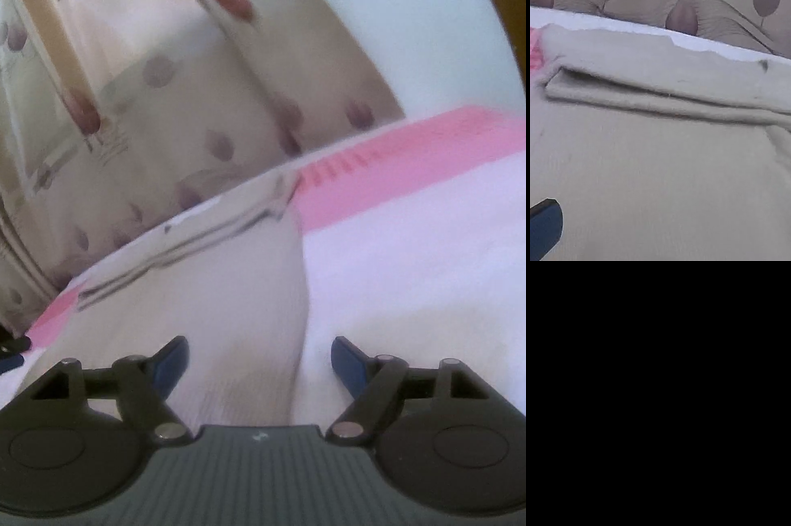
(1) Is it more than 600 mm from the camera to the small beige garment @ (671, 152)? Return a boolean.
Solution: false
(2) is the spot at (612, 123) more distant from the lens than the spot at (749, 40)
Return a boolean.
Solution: false
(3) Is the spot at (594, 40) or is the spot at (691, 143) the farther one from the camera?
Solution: spot at (594, 40)
